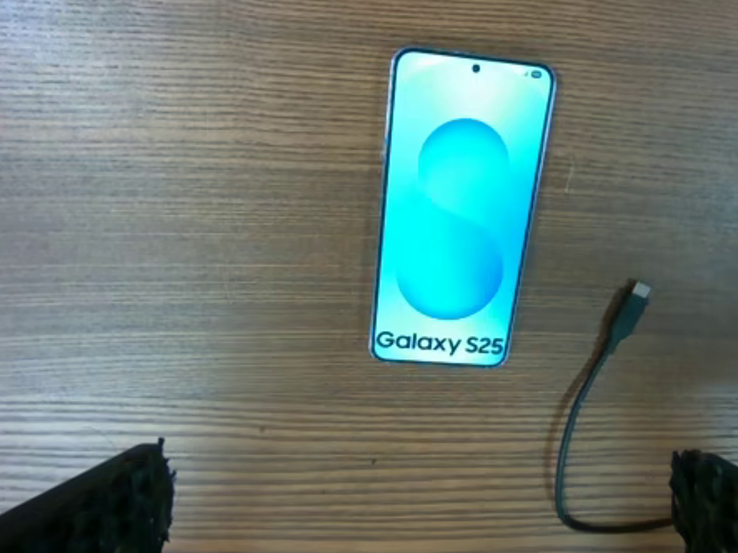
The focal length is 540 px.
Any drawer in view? nope
Less than 35 centimeters between the lens and the phone? yep
